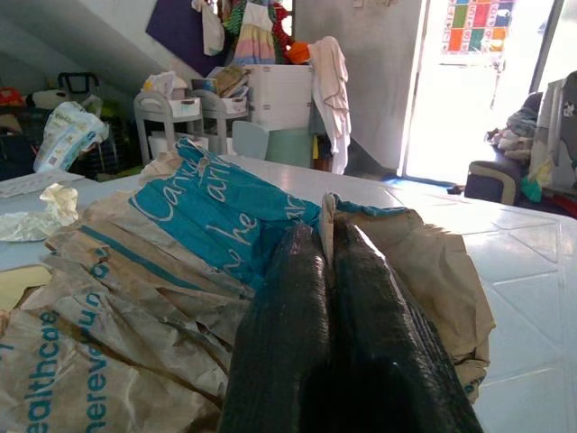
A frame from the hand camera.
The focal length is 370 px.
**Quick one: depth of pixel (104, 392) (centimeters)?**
Approx. 8.1cm.

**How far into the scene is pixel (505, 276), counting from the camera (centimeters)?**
Approx. 40.6cm.

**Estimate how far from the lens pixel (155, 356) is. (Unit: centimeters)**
Approx. 9.1cm.

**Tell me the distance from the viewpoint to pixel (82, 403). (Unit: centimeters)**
Approx. 7.9cm.

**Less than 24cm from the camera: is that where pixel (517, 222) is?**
No.

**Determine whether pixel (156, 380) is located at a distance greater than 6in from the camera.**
No.

